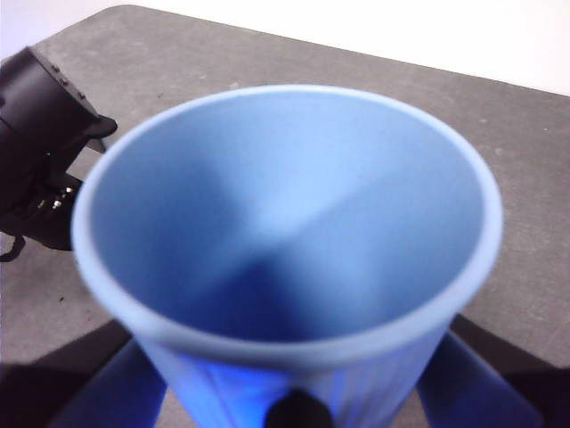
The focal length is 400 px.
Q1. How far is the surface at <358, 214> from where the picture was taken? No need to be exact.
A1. ~11 centimetres

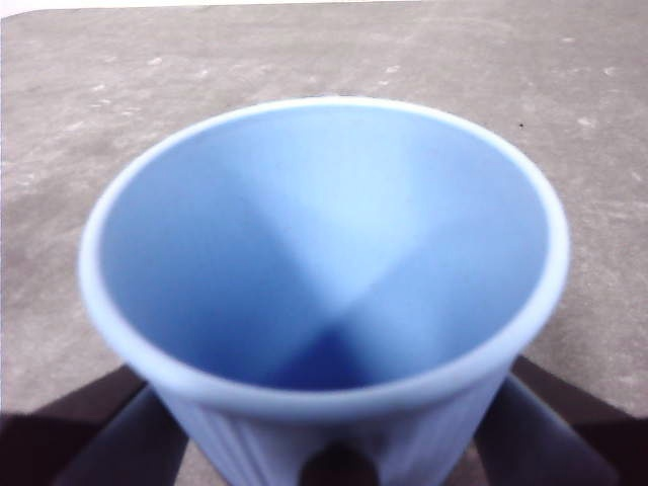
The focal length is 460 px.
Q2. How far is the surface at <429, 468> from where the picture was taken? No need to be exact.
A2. ~7 centimetres

